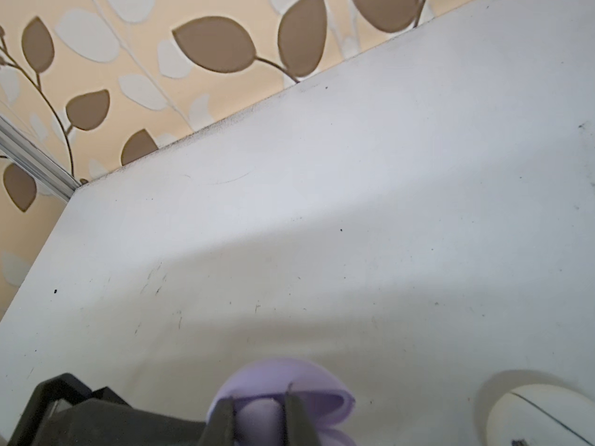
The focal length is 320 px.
camera to the white table located at (381,205) longer than camera to the surface at (213,96)? Reply YES or NO.

NO

Find the distance between the pale lavender earbud located at (260,419) and the camera. Give it in centimeters. Reply in plain English.

Looks like 8.3 centimeters.

The surface at (589,290): less than 10 centimeters from camera? Reply YES or NO.

NO

What is the Euclidean distance between the pale lavender earbud located at (260,419) and the white table located at (381,205) (centimeters)? Reply in plain English.

21.2 centimeters or so.

